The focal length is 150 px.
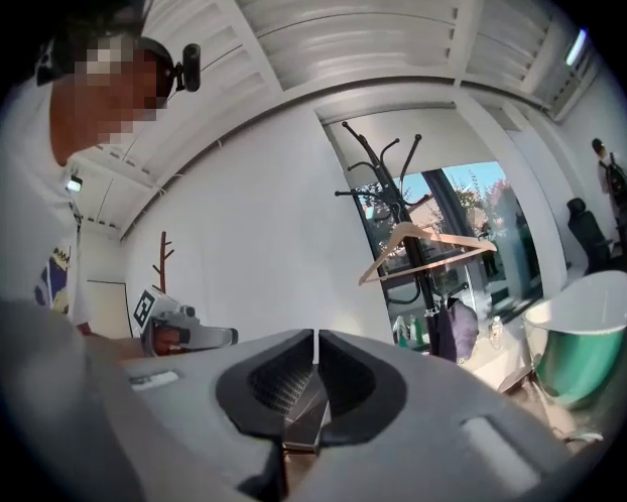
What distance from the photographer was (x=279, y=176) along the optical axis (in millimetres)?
953

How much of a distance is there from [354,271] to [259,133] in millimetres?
1379

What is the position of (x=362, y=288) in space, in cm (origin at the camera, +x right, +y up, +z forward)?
(23.8, -18.4, 70.9)

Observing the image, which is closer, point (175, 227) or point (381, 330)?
point (381, 330)

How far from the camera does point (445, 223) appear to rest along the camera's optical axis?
928 mm

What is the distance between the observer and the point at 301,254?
0.82 m

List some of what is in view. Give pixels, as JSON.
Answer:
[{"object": "hanger", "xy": [425, 247]}]

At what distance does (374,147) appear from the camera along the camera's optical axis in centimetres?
101.9

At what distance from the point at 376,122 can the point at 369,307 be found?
1489mm

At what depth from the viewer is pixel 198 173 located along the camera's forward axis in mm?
1254

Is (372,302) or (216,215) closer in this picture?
(372,302)

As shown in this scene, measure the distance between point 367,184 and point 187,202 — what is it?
1.60 metres

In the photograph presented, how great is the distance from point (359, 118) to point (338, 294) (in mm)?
1506

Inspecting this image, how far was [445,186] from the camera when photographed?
0.89m

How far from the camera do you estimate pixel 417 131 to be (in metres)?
0.95

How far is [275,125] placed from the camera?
1.09 m

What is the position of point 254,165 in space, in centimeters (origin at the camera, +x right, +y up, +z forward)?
(-45.0, 65.0, 104.1)

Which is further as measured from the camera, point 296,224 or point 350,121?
point 350,121
